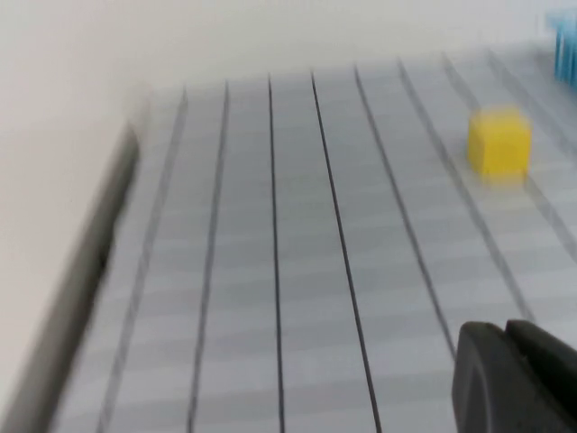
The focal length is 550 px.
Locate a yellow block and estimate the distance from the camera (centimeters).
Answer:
(498, 141), 44.2 centimeters

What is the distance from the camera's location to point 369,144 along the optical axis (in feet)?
1.738

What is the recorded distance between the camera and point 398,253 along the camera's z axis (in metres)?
0.397

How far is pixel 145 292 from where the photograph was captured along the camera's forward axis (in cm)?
39.3

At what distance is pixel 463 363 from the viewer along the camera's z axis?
0.110 metres

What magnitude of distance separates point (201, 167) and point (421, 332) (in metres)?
0.284

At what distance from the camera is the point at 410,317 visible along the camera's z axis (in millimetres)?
347

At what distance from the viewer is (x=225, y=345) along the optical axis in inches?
13.59

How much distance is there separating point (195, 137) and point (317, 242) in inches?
9.14

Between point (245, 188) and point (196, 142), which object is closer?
point (245, 188)

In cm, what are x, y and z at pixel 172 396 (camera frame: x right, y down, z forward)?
(-6.8, 10.1, 31.9)

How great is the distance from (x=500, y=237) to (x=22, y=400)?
1.164 feet

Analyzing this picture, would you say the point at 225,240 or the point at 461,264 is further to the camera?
the point at 225,240

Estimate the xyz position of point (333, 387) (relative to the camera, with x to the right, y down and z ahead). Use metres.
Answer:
(0.024, 0.093, 0.311)

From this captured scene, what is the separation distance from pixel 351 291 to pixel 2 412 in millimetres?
242

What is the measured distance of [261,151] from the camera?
21.43 inches

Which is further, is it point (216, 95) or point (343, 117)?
point (216, 95)

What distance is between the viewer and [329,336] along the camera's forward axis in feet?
1.121
